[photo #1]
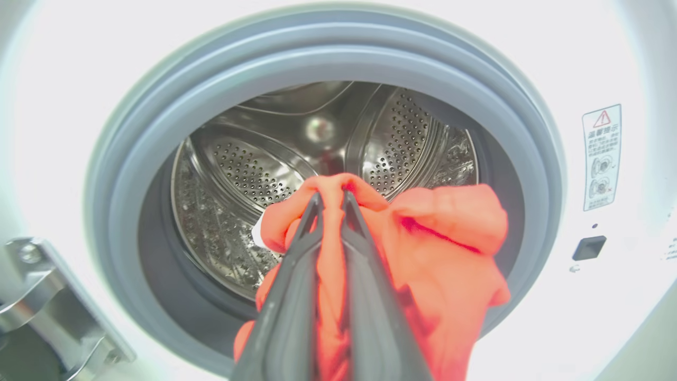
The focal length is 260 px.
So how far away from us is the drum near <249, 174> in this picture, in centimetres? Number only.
57.5

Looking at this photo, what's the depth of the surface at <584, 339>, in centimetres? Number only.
23.7

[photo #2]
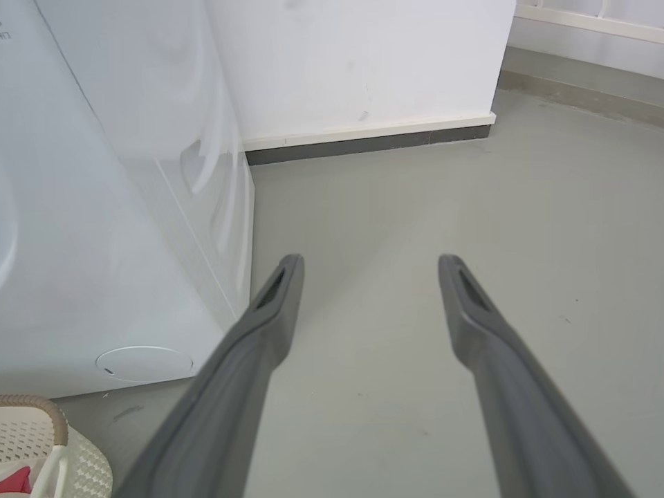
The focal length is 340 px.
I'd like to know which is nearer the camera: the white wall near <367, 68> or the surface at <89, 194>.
surface at <89, 194>

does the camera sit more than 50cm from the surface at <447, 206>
Yes.

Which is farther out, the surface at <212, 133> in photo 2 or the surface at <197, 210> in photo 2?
surface at <212, 133> in photo 2

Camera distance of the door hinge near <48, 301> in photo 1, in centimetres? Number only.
18.0

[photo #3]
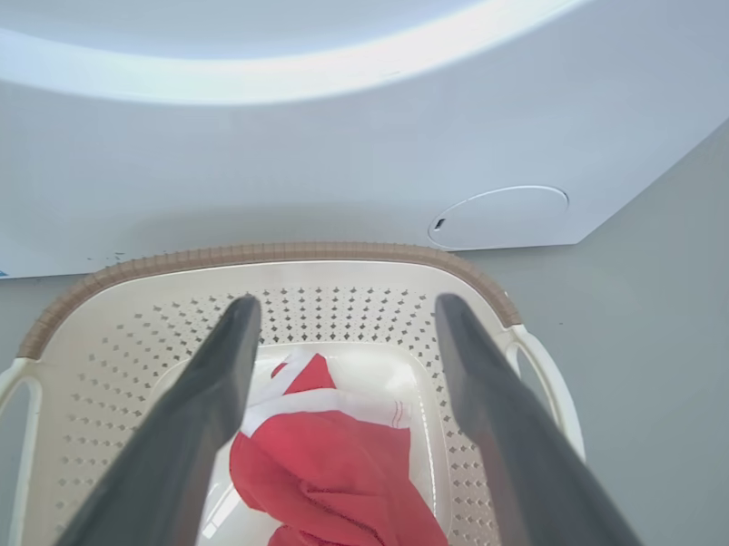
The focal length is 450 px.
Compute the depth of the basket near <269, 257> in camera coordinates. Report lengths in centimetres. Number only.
29.7

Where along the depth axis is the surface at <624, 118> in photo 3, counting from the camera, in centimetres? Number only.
27.3

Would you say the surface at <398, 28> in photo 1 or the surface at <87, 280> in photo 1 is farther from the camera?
surface at <87, 280> in photo 1

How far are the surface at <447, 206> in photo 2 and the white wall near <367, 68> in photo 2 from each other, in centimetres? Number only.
37.5

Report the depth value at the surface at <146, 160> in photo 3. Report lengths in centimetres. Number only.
26.6

